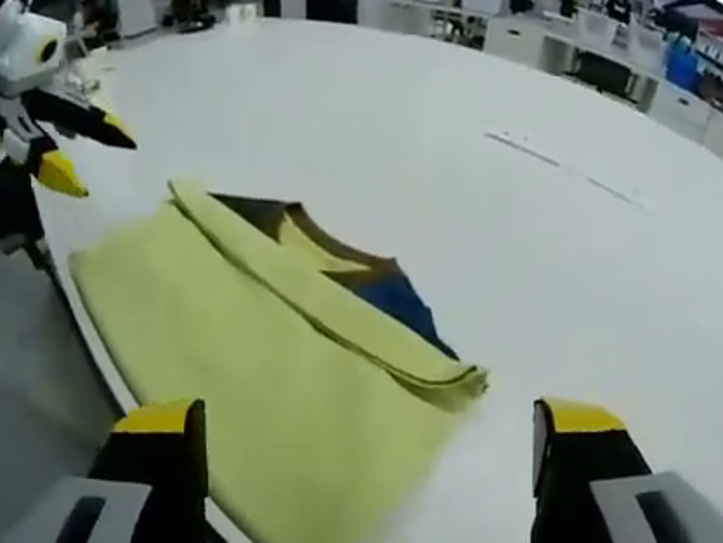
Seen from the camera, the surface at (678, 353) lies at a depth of 0.24 meters.
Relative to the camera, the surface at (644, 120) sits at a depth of 0.68 meters.
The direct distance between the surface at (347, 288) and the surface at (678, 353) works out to 0.32 meters.
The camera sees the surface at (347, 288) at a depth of 0.30 meters.
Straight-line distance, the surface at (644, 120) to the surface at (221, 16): 1.73 meters.
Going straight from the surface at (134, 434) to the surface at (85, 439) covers 0.21 meters.
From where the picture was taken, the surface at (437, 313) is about 0.29 meters away.
